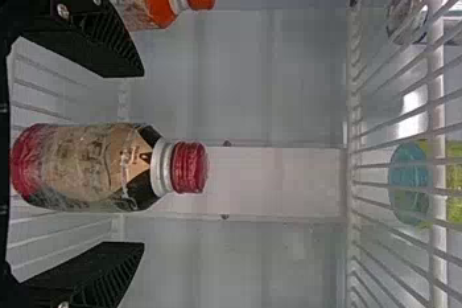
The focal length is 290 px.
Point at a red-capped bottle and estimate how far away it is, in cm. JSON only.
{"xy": [98, 168], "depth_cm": 18.6}
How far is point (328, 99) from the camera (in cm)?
36.0
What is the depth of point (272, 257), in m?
0.363
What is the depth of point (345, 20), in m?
0.355
